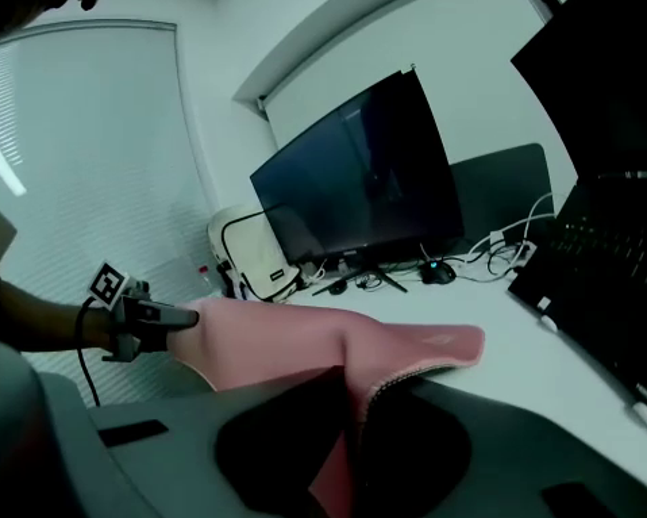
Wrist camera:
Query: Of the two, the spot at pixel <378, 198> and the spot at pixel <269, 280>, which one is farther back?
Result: The spot at pixel <269, 280>.
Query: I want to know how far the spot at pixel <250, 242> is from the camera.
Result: Around 0.713 meters.
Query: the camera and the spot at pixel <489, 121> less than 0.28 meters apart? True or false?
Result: False.
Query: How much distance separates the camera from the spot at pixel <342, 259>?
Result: Around 0.792 meters.
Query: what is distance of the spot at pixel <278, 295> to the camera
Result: Around 0.737 meters.
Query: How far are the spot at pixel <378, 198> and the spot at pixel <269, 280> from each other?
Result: Around 0.465 meters.
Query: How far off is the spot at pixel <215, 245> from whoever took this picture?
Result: Around 0.689 meters.
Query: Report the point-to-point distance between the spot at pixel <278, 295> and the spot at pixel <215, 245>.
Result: Around 0.287 meters.
